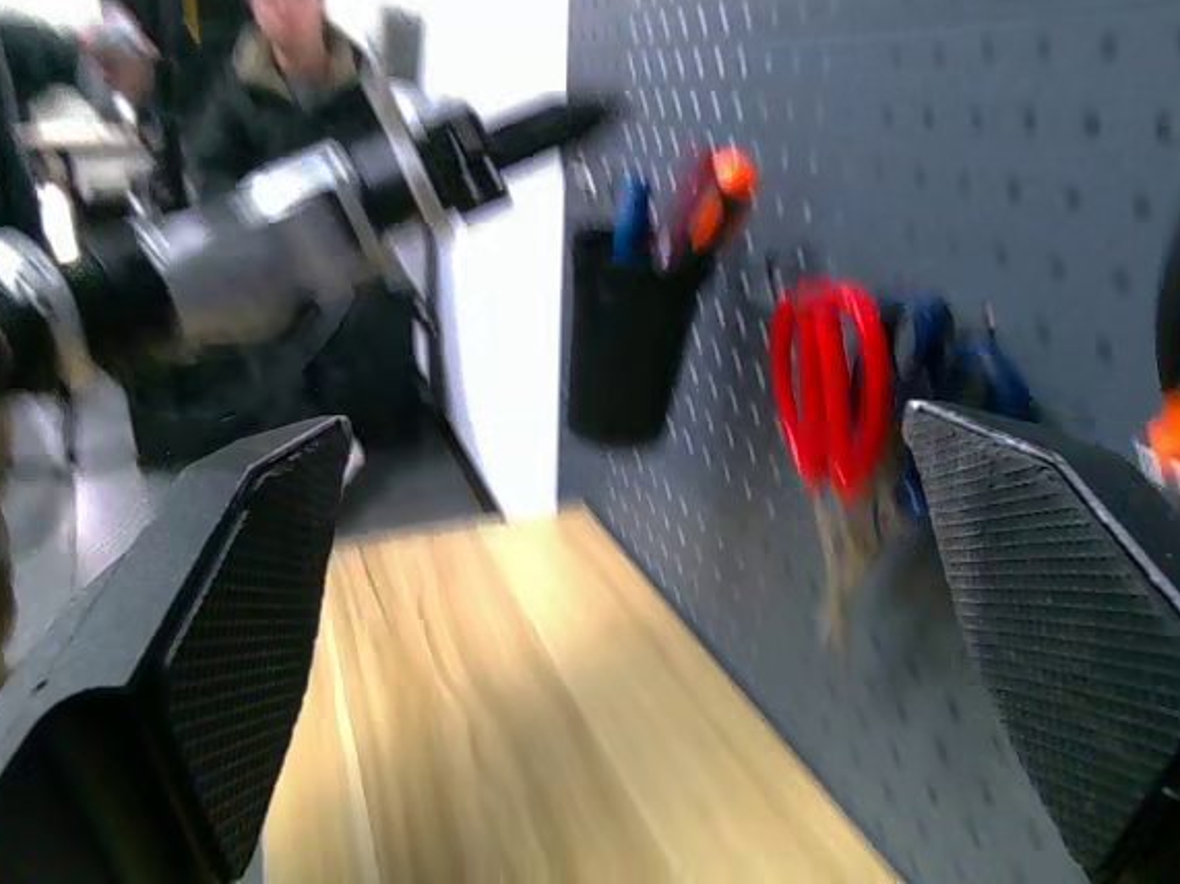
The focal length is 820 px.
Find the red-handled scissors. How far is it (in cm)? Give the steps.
Pixel: (835, 424)
Opposite edges: (831, 281), (831, 488)
Size in pixels = 488 − 281 = 207 px
Real size ≈ 8.2 cm
Depth = focal length × real size / size in pixels = 820 × 8.2 / 207 = 32.5 cm
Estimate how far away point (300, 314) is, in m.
0.402
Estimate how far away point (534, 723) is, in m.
0.484
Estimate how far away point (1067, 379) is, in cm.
28.5
